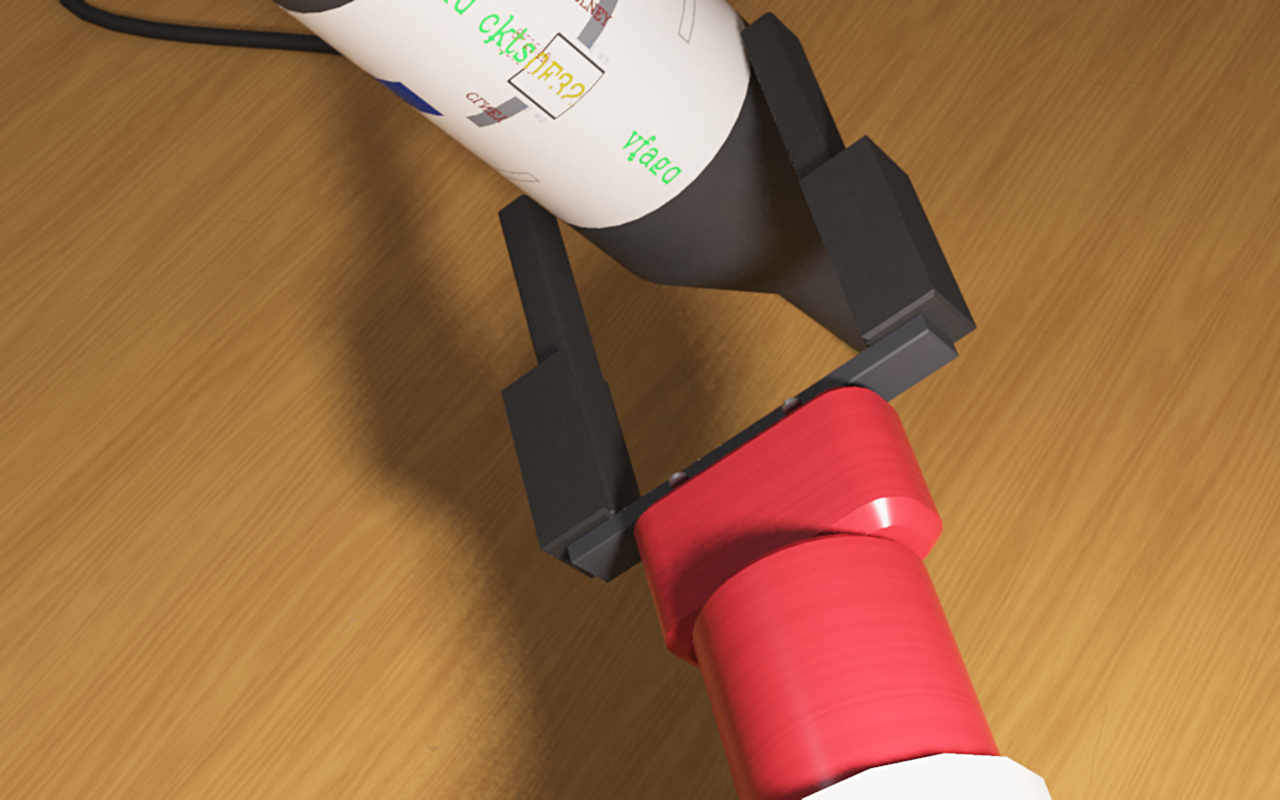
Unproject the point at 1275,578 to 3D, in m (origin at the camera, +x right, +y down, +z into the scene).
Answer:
(0.198, 0.056, 0.651)

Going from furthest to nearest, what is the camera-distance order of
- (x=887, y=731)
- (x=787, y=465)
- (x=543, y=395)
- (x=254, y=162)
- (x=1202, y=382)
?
(x=254, y=162) → (x=1202, y=382) → (x=543, y=395) → (x=787, y=465) → (x=887, y=731)

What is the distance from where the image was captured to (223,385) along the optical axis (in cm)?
69.3

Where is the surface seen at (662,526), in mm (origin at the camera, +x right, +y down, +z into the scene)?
(5, 30, 495)

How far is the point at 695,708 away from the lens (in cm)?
61.5

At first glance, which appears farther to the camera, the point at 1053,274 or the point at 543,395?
the point at 1053,274

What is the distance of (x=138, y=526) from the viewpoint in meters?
0.654

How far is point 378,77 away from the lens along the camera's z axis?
1.727 feet

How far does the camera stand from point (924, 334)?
481 millimetres

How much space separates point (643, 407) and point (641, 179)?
0.493 feet

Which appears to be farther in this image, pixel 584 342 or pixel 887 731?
pixel 584 342

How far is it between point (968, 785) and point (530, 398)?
0.182 metres

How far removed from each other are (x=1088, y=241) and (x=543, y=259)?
0.842 ft

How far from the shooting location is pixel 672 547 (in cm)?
49.0

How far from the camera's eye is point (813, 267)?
2.038ft

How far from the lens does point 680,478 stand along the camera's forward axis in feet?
1.644

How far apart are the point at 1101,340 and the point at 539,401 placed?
0.827ft

